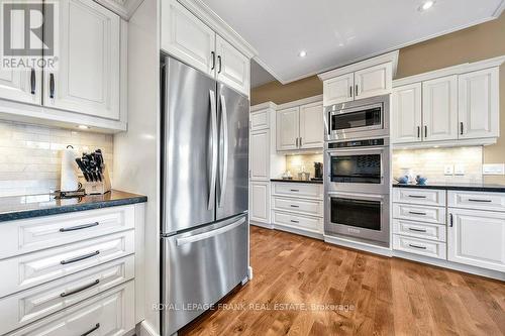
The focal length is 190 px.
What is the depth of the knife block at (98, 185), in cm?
139.6
